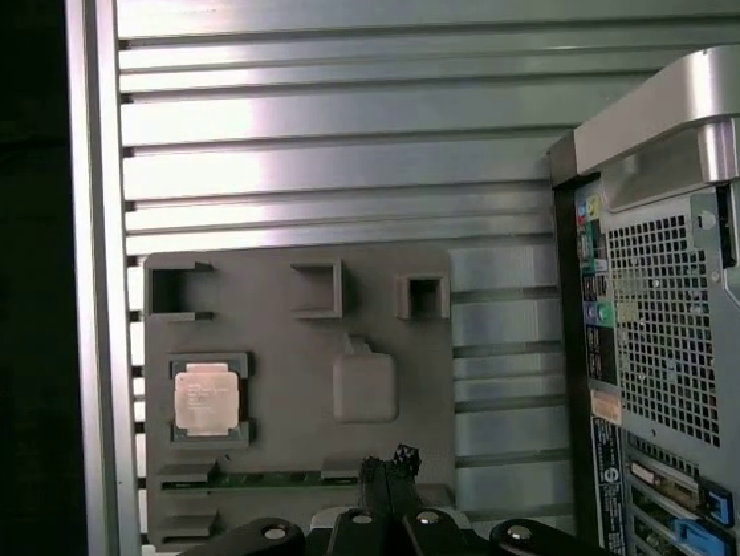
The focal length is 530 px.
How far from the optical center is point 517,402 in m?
0.388

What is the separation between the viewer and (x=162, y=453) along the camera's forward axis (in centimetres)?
36.5

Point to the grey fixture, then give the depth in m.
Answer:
(303,311), 0.336 m

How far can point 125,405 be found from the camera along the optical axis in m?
0.371

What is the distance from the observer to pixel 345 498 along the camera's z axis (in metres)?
0.369

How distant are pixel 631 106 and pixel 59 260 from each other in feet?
4.099

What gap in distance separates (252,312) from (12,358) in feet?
3.608

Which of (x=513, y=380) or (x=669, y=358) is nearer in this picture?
(x=669, y=358)

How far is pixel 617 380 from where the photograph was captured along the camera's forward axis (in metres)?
0.333

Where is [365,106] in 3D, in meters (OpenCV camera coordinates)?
(-0.004, -0.126, 0.386)

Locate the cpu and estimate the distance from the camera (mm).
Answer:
(206, 396), 353 mm

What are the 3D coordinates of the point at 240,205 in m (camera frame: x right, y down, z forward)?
(-0.094, -0.053, 0.380)

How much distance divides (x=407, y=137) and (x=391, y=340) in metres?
0.149

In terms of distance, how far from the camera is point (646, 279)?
0.971 feet

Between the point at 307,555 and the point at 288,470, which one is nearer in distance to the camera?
the point at 307,555

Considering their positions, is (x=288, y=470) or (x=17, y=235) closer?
(x=288, y=470)

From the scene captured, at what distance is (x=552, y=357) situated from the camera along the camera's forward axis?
389 mm

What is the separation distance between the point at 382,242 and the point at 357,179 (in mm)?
49

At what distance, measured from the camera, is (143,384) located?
1.202 feet
